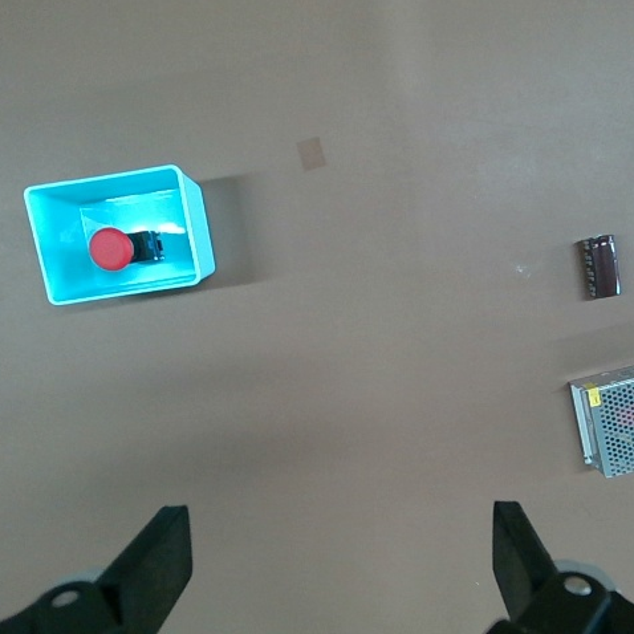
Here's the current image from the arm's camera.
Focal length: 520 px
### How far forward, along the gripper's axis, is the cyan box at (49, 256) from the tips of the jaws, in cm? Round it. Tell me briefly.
Around 32 cm forward.

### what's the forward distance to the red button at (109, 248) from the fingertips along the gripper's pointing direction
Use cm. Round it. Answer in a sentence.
The red button at (109, 248) is 30 cm ahead.

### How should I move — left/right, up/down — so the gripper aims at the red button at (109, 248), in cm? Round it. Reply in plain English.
23 cm left and 10 cm up to line up with the red button at (109, 248).

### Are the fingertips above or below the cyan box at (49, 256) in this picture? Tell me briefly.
In the picture, the fingertips are below the cyan box at (49, 256).

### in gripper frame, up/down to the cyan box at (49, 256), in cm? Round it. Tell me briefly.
Should be 9 cm up.

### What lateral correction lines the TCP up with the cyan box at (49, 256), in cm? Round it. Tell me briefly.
Around 29 cm left.

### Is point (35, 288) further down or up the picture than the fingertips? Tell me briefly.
Point (35, 288) is further up in the picture.

